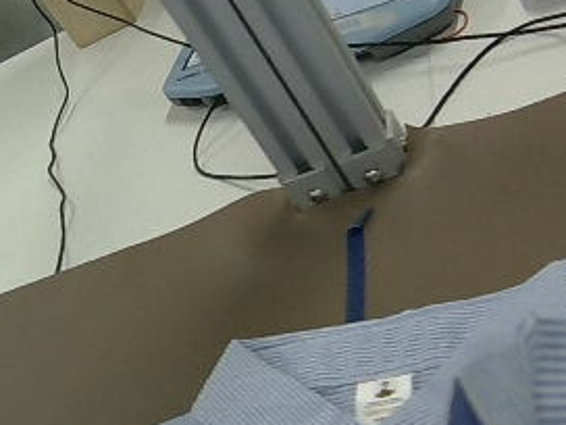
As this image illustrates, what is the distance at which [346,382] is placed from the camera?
1.471 feet

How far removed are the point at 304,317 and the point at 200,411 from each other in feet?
0.237

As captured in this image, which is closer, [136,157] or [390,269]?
[390,269]

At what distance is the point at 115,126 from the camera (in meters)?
1.014

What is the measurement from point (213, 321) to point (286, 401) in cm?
8.9

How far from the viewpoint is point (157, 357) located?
0.527 m

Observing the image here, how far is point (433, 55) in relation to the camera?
80.4 centimetres

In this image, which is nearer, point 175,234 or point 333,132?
point 333,132

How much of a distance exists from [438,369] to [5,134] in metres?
0.847

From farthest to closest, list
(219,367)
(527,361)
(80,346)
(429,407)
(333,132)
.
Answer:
1. (80,346)
2. (333,132)
3. (219,367)
4. (429,407)
5. (527,361)

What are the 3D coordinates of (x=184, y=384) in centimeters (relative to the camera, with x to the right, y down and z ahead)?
(-5.1, 8.9, 50.1)

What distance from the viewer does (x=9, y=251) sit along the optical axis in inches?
36.57

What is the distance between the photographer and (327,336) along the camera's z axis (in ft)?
1.553

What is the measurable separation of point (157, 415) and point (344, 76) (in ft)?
0.648

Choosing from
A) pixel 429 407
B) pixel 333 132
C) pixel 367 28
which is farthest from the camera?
pixel 367 28

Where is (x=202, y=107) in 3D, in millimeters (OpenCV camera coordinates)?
(-79, -104, 948)

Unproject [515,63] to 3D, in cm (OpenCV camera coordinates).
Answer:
(17.0, -11.1, 74.7)

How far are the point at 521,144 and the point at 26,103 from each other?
82.1 centimetres

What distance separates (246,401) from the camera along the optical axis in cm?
45.8

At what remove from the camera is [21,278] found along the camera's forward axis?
0.882 m

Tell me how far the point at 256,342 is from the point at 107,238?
0.398 metres

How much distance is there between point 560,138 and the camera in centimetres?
49.8
